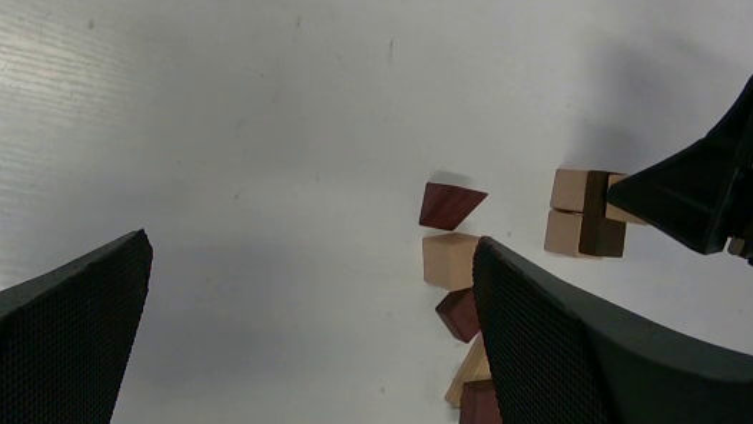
Q: If the robot collected items in top-down order as shown in the photo, which of the brown cube at x=480, y=414 or the tan cube at x=448, y=251 would be collected earlier?
A: the tan cube
Q: If y coordinates were measured upward from the bottom edge of the photo, which of the brown cube at x=480, y=414 or the dark block at x=448, y=204 would have the smaller y?
A: the brown cube
